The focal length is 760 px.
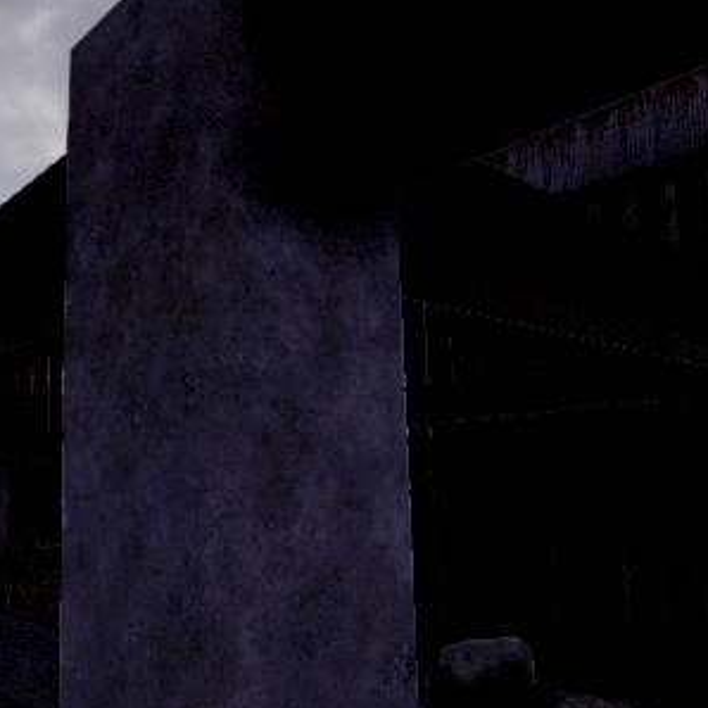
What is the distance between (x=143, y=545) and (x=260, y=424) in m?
0.36

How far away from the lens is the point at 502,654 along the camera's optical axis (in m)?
8.10

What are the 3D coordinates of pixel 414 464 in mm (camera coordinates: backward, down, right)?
(-13292, 1931, 925)

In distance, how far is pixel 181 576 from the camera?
142 centimetres

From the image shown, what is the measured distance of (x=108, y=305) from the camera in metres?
1.73

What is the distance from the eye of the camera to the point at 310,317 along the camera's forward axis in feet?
5.51

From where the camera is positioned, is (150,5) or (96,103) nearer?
(150,5)

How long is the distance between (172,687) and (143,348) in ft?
2.28

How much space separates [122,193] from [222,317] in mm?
470

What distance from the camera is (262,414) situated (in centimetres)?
154

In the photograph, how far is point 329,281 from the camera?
1743mm

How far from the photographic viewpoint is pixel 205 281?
1.48m

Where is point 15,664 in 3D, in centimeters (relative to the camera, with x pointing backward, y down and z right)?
(-636, 281, -308)

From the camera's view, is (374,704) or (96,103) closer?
(374,704)

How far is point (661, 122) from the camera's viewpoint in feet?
45.3

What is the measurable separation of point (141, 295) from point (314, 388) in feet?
1.41

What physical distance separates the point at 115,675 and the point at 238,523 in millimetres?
474

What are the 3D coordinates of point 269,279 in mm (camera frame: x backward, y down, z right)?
(-1609, -155, -191)

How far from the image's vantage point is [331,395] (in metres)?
1.69

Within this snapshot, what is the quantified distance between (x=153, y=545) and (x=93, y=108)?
1.11 meters
